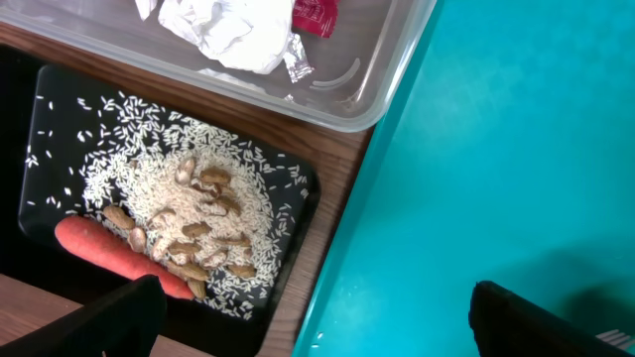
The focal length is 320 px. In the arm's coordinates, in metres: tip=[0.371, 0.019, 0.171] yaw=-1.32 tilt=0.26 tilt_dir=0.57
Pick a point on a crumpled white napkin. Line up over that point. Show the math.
Crumpled white napkin: pixel (233, 29)
Spot straight below the gripper: (335, 176)
Offset right in the picture ≈ -0.063 m
Offset up in the picture ≈ 0.103 m
Picture right, in the arm's axes = (cos(yaw), sin(yaw)) = (cos(-1.32), sin(-1.32)) = (0.248, -0.969)
Picture up, in the arm's axes = (-sin(yaw), cos(yaw)) = (0.969, 0.248)
Move = offset right · picture right + offset up · picture up = -0.063 · (0.248, -0.969) + 0.103 · (0.969, 0.248) = (0.084, 0.087) m
Goal = tip + move = (0.371, 0.019) + (0.084, 0.087) = (0.455, 0.106) m
Length of the move = √(0.084² + 0.087²) = 0.121 m
Lined up before the move (within 0.02 m)? 0.121 ≥ 0.02, so no
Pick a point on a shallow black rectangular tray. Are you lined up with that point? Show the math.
Shallow black rectangular tray: pixel (297, 188)
Spot straight below the gripper: (335, 176)
Offset right in the picture ≈ -0.032 m
Offset up in the picture ≈ -0.011 m
Picture right, in the arm's axes = (cos(yaw), sin(yaw)) = (cos(-1.32), sin(-1.32)) = (0.248, -0.969)
Picture up, in the arm's axes = (-sin(yaw), cos(yaw)) = (0.969, 0.248)
Move = offset right · picture right + offset up · picture up = -0.032 · (0.248, -0.969) + (-0.011) · (0.969, 0.248) = (-0.019, 0.028) m
Goal = tip + move = (0.371, 0.019) + (-0.019, 0.028) = (0.352, 0.047) m
Length of the move = √((-0.019)² + 0.028²) = 0.034 m
Lined up (within 0.02 m)? 0.034 ≥ 0.02, so no
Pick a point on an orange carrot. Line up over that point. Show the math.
Orange carrot: pixel (109, 252)
Spot straight below the gripper: (335, 176)
Offset right in the picture ≈ -0.197 m
Offset up in the picture ≈ -0.070 m
Picture right, in the arm's axes = (cos(yaw), sin(yaw)) = (cos(-1.32), sin(-1.32)) = (0.248, -0.969)
Picture up, in the arm's axes = (-sin(yaw), cos(yaw)) = (0.969, 0.248)
Move = offset right · picture right + offset up · picture up = -0.197 · (0.248, -0.969) + (-0.070) · (0.969, 0.248) = (-0.117, 0.174) m
Goal = tip + move = (0.371, 0.019) + (-0.117, 0.174) = (0.254, 0.193) m
Length of the move = √((-0.117)² + 0.174²) = 0.210 m
Lined up before the move (within 0.02 m)? 0.210 ≥ 0.02, so no
